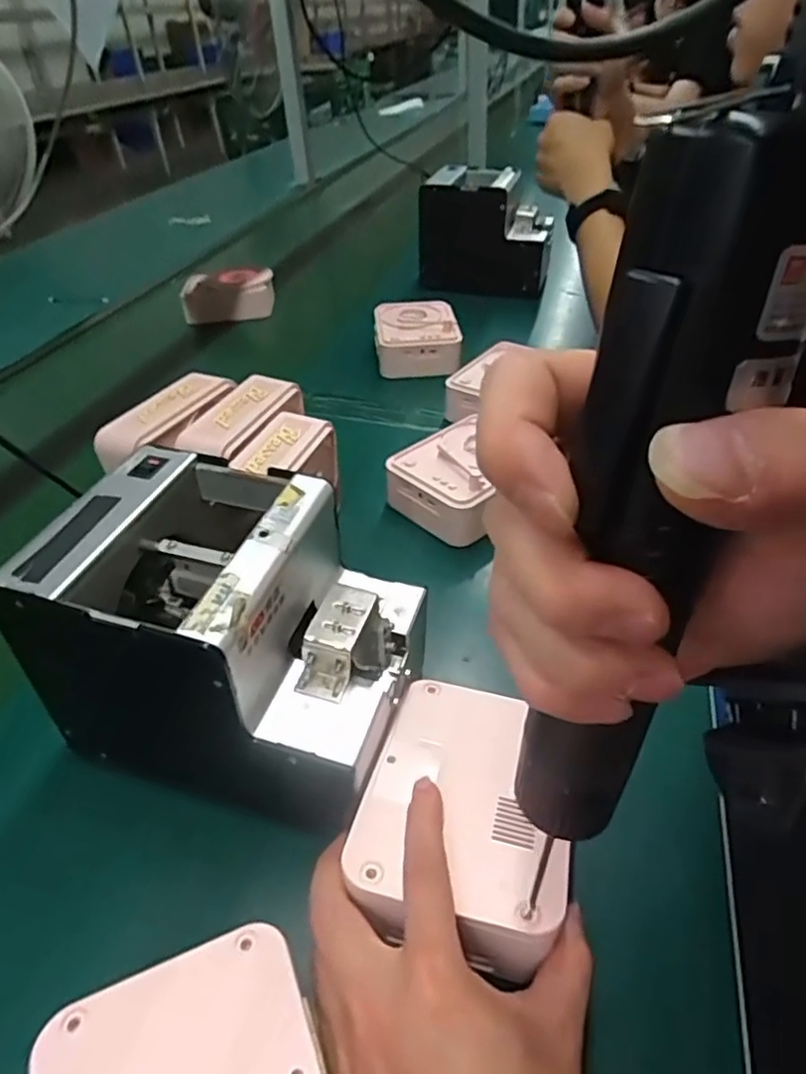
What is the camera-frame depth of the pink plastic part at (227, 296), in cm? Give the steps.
Edges: (180, 300), (274, 293)
True span across the line of sight ≈ 14.2 cm
Span in pixels = √((274 - 180)² + (300 - 293)²) = 94 px
Focal length ≈ 640 px
Distance from the camera = focal length × true span / span in pixels = 640 × 14.2 / 94 = 96.7 cm
